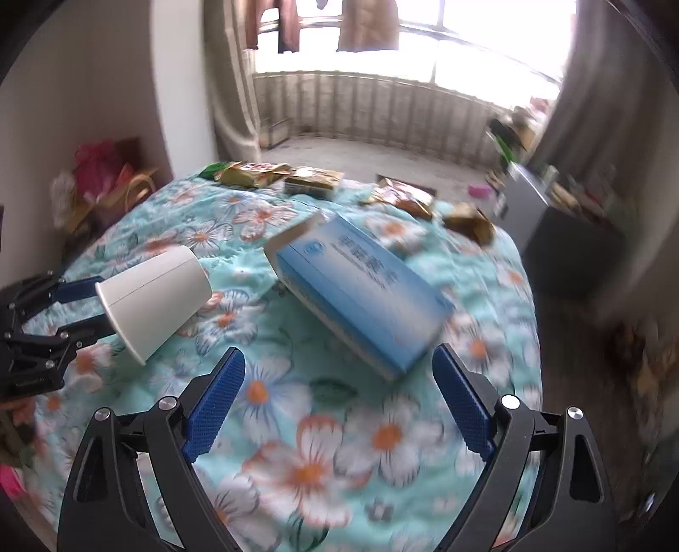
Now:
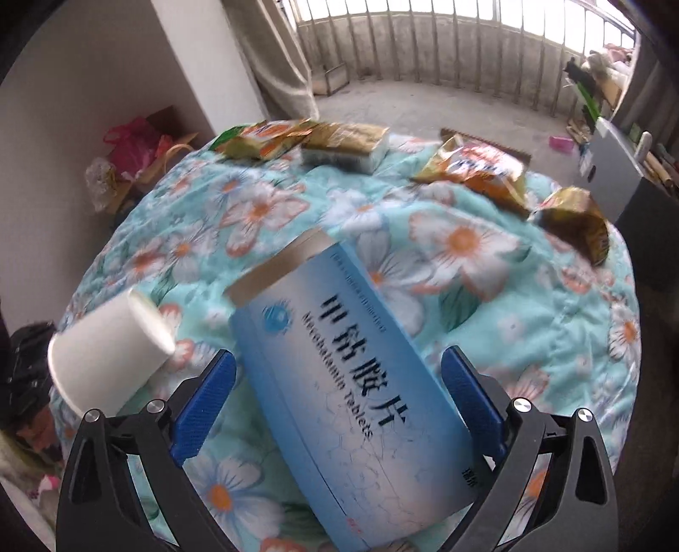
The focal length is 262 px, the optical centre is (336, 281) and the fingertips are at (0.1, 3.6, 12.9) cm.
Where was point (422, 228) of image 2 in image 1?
[372, 222]
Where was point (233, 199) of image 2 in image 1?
[240, 208]
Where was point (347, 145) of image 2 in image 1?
[319, 181]
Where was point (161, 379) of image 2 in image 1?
[192, 323]
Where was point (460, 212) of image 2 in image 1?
[392, 216]
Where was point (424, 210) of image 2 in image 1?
[372, 215]
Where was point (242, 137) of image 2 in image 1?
[236, 168]
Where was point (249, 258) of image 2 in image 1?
[261, 241]
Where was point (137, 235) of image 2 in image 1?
[148, 228]
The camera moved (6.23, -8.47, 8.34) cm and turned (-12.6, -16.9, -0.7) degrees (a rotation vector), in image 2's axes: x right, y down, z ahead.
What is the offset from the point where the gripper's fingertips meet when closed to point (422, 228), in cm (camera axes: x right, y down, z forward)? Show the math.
Same point in image 1: (372, 222)
Lens distortion: small
Corrected for the turn = (372, 222) rotated by (12.6, 16.9, 0.7) degrees = (465, 149)
Parallax in y = 149 - 228 = -79 px
Pixels from centre = 149 - 281 = -132 px
Depth = (focal length · move down - pixels from centre · move ahead) / parallax = (262 · (-8.47) - (-132) · 8.34) / (-79) = (-2219.14 - (-1100.88)) / (-79) = -1118.26 / (-79) = 14.2 cm
Right of the camera ≈ 4.9 cm
Down from the camera ≈ -3.0 cm
From the fingertips = (right, down, depth) - fingertips = (4.9, -3.0, 14.2) - (0.1, 3.6, 12.9) = (4.8, -6.6, 1.3) cm
Between the fingers? no
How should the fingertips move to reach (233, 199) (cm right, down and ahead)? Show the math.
Same point in image 1: (240, 208)
Lens distortion: small
Corrected for the turn = (240, 208) rotated by (12.6, 16.9, 0.7) degrees = (318, 147)
Parallax in x = 318 - 233 = 85 px
Pixels from centre = 318 - 336 = -18 px
Depth = (focal length · move right - pixels from centre · move ahead) / parallax = (262 · 6.23 - (-18) · 8.34) / 85 = (1632.26 - (-150.12)) / 85 = 1782.38 / 85 = 21.0 cm
Right of the camera ≈ -9.1 cm
Down from the camera ≈ -7.1 cm
From the fingertips = (right, down, depth) - fingertips = (-9.1, -7.1, 21.0) - (0.1, 3.6, 12.9) = (-9.2, -10.7, 8.1) cm
Between the fingers? no
